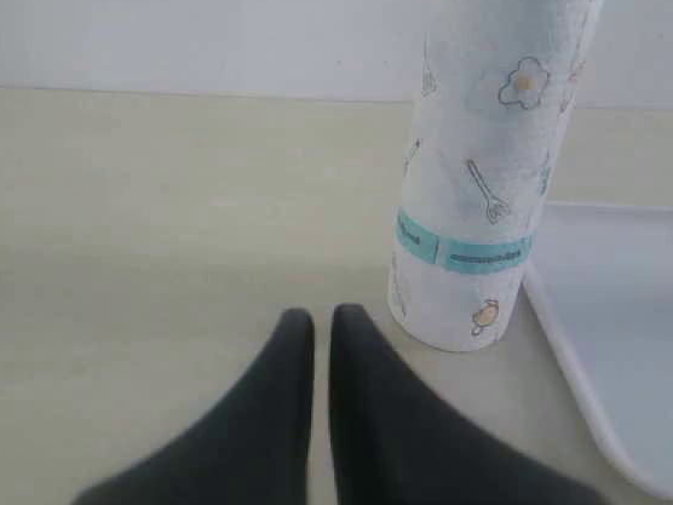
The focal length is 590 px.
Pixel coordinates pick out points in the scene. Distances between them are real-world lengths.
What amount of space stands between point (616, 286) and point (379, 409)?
0.403 meters

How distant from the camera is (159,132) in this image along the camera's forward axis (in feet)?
1.932

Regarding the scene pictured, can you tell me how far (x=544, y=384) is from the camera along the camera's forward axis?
14.04 inches

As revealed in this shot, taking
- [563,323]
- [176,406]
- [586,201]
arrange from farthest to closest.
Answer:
[586,201] → [563,323] → [176,406]

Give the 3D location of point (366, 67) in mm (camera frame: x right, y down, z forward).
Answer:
(34, -212, 672)

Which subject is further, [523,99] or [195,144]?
[195,144]

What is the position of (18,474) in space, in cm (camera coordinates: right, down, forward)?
(-14.9, 10.4, 28.6)

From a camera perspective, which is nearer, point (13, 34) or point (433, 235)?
point (433, 235)

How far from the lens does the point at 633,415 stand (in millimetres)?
340

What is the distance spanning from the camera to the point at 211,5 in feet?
2.028

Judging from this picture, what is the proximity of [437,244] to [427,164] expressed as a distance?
47 millimetres

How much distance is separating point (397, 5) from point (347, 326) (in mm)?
598

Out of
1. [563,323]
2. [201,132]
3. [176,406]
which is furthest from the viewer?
[201,132]

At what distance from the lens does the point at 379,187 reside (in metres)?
0.532

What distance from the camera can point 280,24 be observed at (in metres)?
0.636

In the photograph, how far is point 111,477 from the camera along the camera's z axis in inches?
11.33

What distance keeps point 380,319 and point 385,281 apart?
0.129 ft

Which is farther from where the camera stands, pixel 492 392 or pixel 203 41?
pixel 203 41

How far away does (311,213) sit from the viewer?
1.597 ft

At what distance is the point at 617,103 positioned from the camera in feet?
2.365

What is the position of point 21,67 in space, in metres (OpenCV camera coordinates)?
(-0.348, -0.205, 0.645)

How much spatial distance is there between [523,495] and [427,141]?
0.888ft

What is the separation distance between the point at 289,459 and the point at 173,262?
373 millimetres
